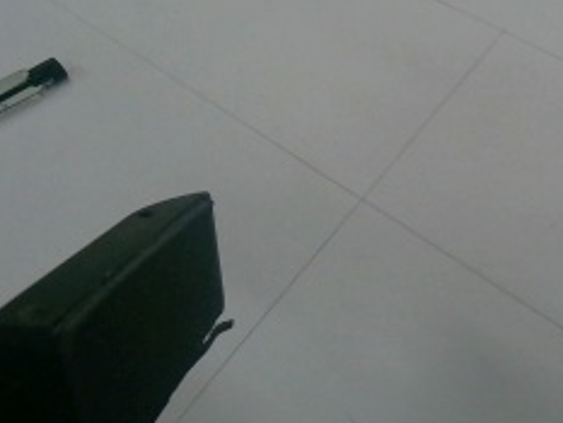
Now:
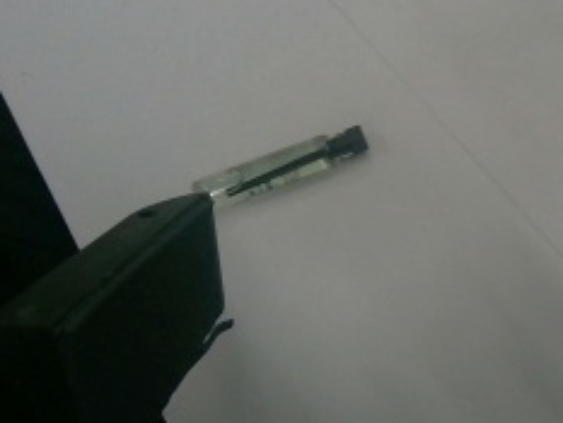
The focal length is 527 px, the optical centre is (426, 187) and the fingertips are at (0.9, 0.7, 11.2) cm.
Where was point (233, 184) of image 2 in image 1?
out of view
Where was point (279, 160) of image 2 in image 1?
out of view
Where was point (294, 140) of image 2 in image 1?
out of view
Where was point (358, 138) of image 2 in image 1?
[55, 67]
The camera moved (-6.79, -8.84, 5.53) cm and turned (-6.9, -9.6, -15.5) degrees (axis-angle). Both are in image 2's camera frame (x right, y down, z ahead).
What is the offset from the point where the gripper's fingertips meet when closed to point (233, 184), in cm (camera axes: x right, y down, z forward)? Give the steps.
In image 1: out of view, so can't triangulate
Depth ≈ 15.1 cm
Right of the camera = (x − centre x) × depth ÷ focal length = (233 − 426) × 15.1 ÷ 527 = -5.5 cm
Down from the camera = (y − centre y) × depth ÷ focal length = (184 − 187) × 15.1 ÷ 527 = -0.1 cm
Offset = (right, down, depth) − fingertips = (-5.5, -0.1, 15.1) − (0.9, 0.7, 11.2) = (-6.4, -0.8, 3.9) cm
Between the fingers? no
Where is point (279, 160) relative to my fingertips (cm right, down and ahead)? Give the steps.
In image 1: out of view, so can't triangulate
Depth ≈ 15.3 cm
Right of the camera = (x − centre x) × depth ÷ focal length = (279 − 426) × 15.3 ÷ 527 = -4.3 cm
Down from the camera = (y − centre y) × depth ÷ focal length = (160 − 187) × 15.3 ÷ 527 = -0.8 cm
Offset = (right, down, depth) − fingertips = (-4.3, -0.8, 15.3) − (0.9, 0.7, 11.2) = (-5.2, -1.5, 4.1) cm
Between the fingers? no
